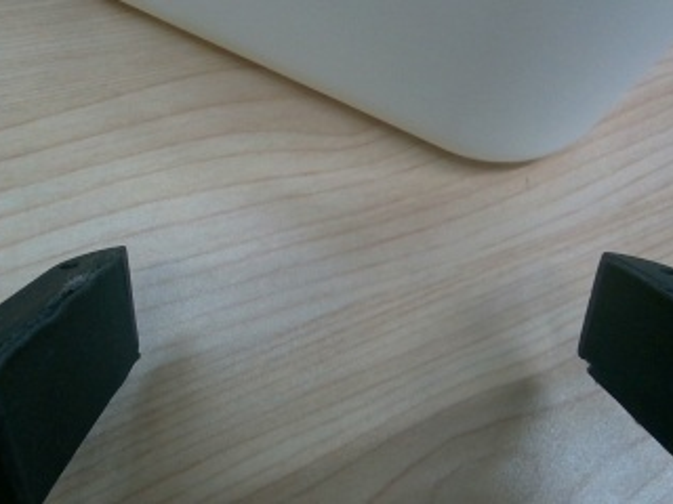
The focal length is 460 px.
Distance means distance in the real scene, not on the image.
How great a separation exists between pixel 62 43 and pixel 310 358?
13.0cm

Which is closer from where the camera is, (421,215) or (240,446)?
(240,446)

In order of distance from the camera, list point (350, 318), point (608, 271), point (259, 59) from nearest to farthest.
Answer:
1. point (608, 271)
2. point (350, 318)
3. point (259, 59)

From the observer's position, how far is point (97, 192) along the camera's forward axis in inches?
4.72

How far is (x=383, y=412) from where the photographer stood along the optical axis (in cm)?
10.2

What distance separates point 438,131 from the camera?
0.397 ft

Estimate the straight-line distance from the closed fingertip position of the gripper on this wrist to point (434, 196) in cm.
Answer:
3.5

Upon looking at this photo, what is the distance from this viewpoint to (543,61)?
0.093 meters

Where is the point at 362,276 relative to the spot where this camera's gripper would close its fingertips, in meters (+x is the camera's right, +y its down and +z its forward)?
(0.002, -0.002, 0.001)

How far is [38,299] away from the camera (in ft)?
0.213

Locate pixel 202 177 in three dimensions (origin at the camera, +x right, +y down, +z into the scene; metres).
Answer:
(-0.037, -0.021, 0.125)

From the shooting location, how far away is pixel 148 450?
0.309 ft

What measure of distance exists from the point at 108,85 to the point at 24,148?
0.102 ft

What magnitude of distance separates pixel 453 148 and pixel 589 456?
80mm

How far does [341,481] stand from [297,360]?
0.089 ft

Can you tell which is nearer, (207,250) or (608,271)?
(608,271)

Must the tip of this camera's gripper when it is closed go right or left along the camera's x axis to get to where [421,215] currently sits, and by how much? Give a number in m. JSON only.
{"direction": "right", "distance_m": 0.019}

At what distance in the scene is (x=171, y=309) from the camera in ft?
0.353

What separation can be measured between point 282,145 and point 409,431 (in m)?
0.082

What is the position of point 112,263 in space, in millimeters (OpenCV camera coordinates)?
(-39, 2, 77)

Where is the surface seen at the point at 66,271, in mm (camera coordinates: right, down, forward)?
(-45, 3, 74)

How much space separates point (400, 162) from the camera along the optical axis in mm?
131

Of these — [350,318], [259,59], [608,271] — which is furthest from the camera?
[259,59]

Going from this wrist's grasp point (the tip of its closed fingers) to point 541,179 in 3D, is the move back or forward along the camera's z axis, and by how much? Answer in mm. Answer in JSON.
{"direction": "forward", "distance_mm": 19}

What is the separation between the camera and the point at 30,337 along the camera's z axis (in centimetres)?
5.8

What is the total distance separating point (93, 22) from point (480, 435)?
16.9 cm

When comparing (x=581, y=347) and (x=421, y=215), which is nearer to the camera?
(x=581, y=347)
